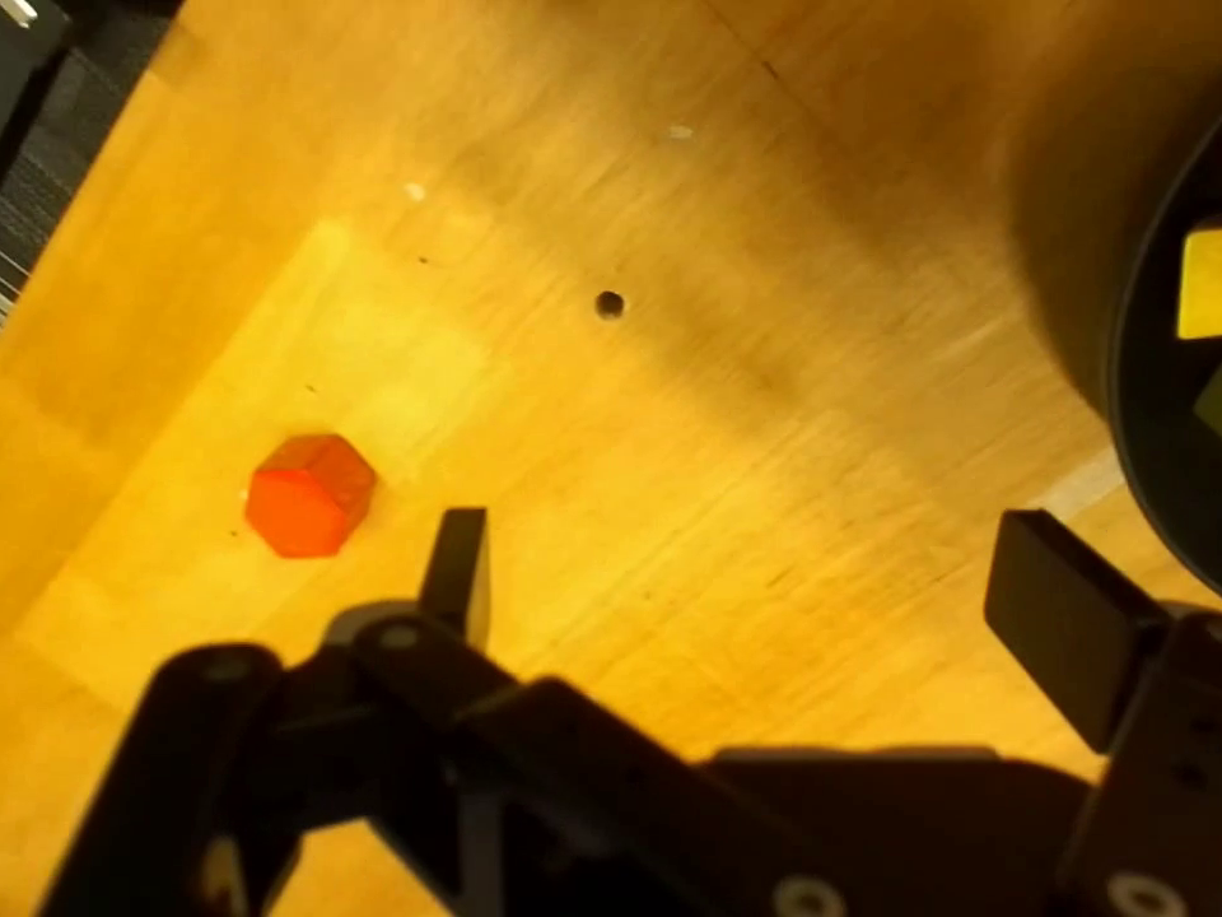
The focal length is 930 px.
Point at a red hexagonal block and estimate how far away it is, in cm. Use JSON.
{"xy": [315, 475], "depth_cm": 31.1}
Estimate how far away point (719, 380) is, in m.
0.295
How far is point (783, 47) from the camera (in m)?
0.248
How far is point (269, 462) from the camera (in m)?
0.319
